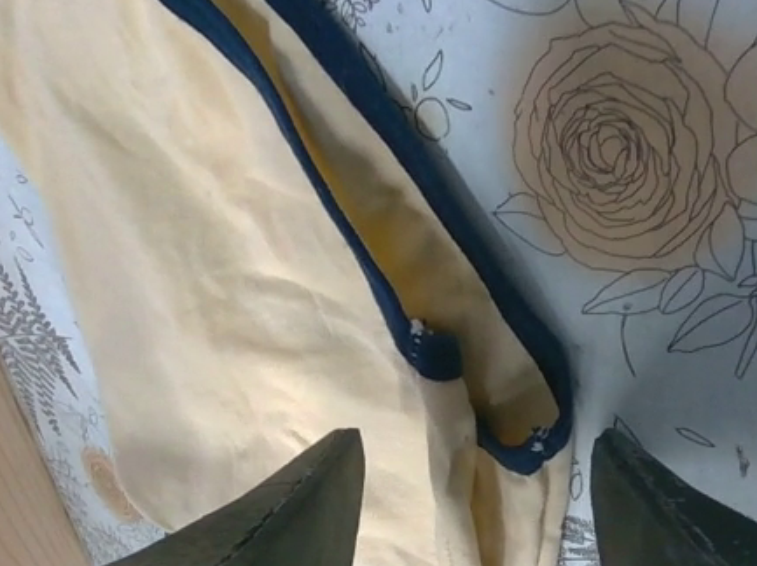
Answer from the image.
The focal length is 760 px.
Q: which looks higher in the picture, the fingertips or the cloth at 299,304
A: the cloth at 299,304
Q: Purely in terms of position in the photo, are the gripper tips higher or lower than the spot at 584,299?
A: lower
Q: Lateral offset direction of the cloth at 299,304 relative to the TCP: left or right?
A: left
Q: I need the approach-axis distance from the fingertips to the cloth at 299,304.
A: 3.8 centimetres
